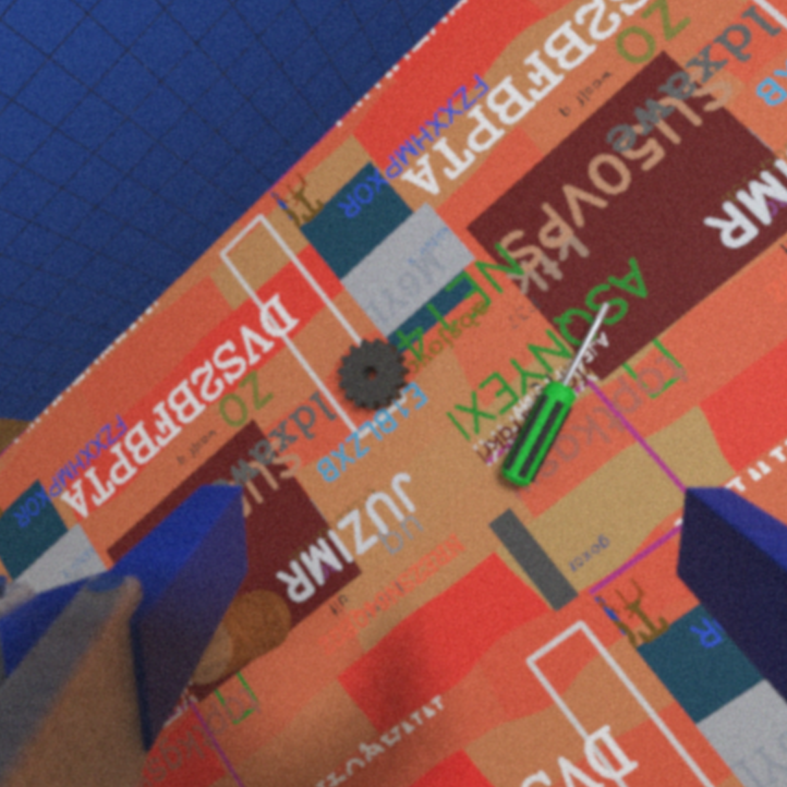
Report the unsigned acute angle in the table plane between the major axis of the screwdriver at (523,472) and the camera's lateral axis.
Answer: 62°
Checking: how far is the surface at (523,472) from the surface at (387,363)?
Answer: 11.3 cm
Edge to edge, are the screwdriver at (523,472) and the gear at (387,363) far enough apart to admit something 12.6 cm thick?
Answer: nope
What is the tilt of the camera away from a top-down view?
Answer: 18°
